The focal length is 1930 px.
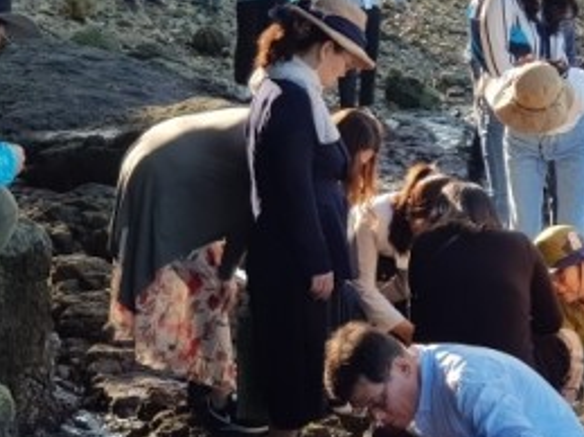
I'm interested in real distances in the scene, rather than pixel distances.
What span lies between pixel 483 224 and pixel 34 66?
6.01 m

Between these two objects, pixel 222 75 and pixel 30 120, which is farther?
pixel 222 75

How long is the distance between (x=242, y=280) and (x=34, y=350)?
2.41 feet

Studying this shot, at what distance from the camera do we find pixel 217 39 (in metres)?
15.1

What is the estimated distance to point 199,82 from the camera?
12.7 meters

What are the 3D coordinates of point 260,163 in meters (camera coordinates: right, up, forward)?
(-0.10, 0.17, 5.88)

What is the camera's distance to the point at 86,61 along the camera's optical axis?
11.7 metres

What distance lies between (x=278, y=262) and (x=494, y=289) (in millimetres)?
714

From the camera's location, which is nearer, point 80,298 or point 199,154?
point 199,154

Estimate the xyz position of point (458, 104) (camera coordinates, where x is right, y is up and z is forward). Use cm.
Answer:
(130, 89, 1503)

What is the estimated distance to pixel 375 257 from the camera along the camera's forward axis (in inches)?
254

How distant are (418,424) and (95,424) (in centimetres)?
186

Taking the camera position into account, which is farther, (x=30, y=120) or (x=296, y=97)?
(x=30, y=120)

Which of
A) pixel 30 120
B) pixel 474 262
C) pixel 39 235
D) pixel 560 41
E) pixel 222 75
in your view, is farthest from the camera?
pixel 222 75

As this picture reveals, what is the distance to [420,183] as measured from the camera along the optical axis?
6.13m

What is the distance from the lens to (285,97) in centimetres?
583

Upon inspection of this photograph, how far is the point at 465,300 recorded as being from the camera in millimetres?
5688

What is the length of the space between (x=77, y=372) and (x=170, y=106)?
2.88 meters

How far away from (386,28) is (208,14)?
1928mm

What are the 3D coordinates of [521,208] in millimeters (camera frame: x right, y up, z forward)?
(941, 41, 7866)

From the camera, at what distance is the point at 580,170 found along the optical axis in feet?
25.9

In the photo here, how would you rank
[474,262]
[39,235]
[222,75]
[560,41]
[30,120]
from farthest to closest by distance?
[222,75]
[30,120]
[560,41]
[39,235]
[474,262]

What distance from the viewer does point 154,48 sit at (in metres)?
14.2
